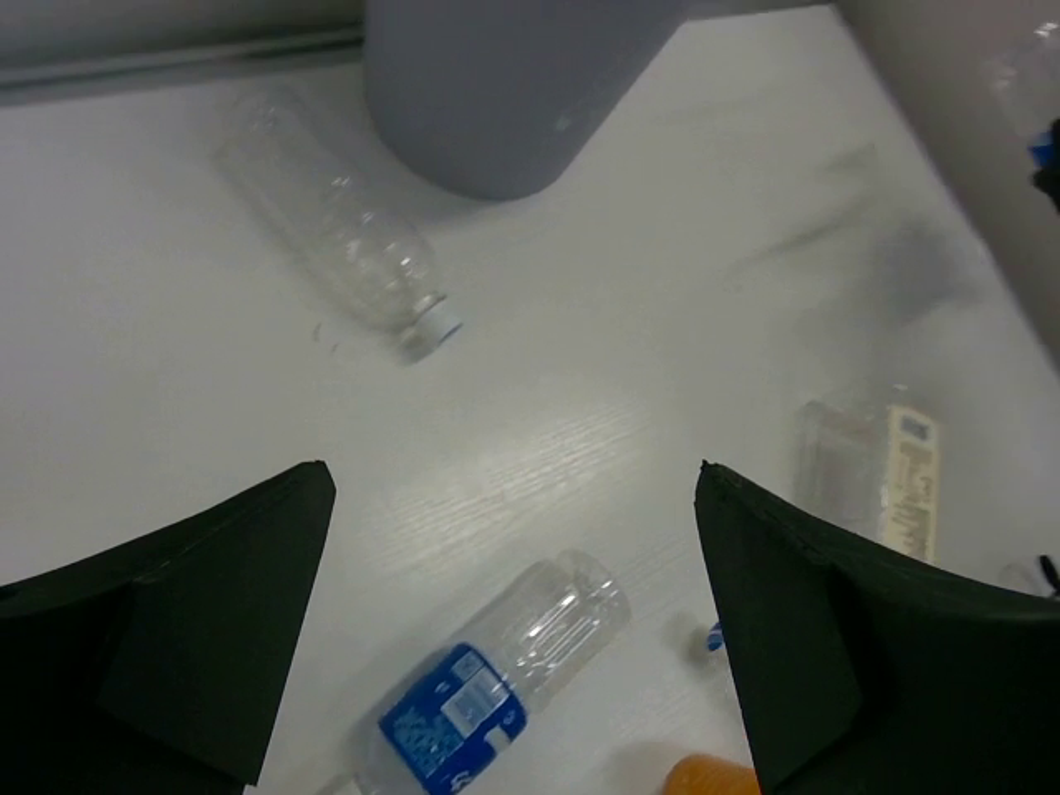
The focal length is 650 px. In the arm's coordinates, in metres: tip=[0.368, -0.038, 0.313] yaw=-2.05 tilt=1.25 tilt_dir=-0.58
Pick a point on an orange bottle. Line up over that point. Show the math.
Orange bottle: at (713, 769)
Where the gripper would land: (386, 589)
Gap right in the picture: about 0.217 m
Gap up in the picture: about -0.112 m
Picture right, in the arm's axes = (cos(yaw), sin(yaw)) = (cos(-2.05), sin(-2.05)) = (-0.461, -0.887)
Picture up, in the arm's axes = (-sin(yaw), cos(yaw)) = (0.887, -0.461)
Move = gap right * picture right + gap up * picture up = 0.217 * (-0.461, -0.887) + (-0.112) * (0.887, -0.461) = (-0.199, -0.141) m
New position = tip + move = (0.368, -0.038) + (-0.199, -0.141) = (0.169, -0.179) m
Distance to move = sqrt((-0.199)^2 + (-0.141)^2) = 0.244 m
Lined up before the move (within 0.02 m)? 0.244 >= 0.02, so no
